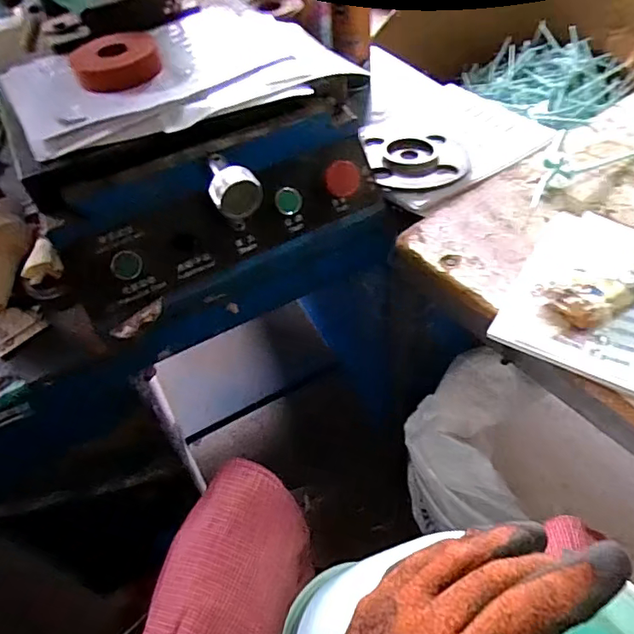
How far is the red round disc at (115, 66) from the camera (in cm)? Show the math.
Edge pixels: (73, 72), (158, 50)
True span ≈ 10.0 cm
Apparent span = √((158 − 73)² + (72 − 50)²) = 88 px
Focal length ≈ 520 px
Distance from the camera = focal length × true span / apparent span = 520 × 10.0 / 88 = 59.1 cm
